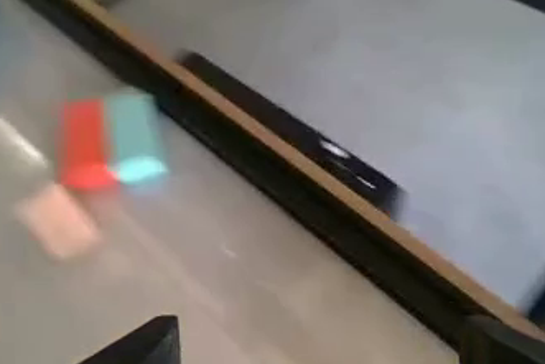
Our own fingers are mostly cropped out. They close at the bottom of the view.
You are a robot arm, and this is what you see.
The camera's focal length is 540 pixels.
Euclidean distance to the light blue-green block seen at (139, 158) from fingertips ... 0.252 m
